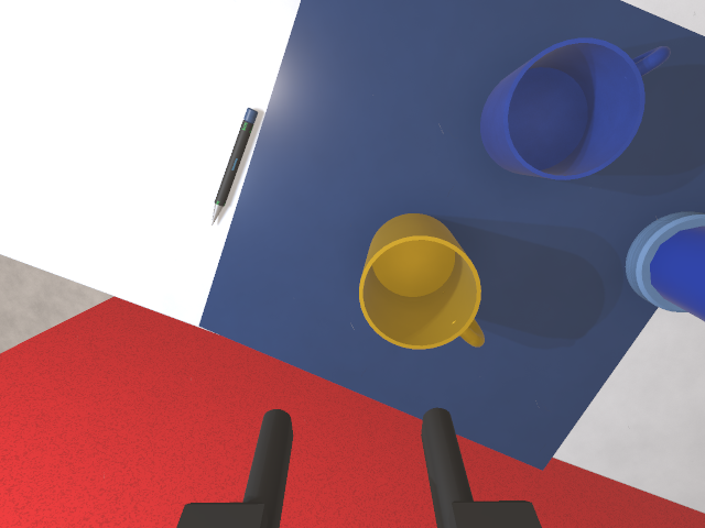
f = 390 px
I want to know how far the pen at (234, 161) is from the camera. 370 millimeters
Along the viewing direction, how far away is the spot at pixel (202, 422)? 773 millimeters
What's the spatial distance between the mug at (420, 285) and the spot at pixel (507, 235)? 95 millimeters
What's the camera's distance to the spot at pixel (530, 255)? 374 millimeters
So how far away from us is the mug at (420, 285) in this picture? 389 millimeters
